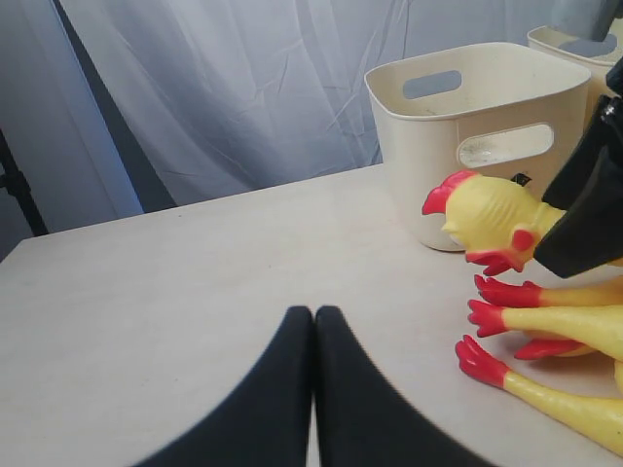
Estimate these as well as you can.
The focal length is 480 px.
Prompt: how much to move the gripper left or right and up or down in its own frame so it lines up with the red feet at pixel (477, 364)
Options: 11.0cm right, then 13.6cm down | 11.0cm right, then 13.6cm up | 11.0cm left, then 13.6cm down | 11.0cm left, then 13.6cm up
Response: 11.0cm right, then 13.6cm down

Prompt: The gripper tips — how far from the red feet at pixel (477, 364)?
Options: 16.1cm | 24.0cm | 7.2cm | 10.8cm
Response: 24.0cm

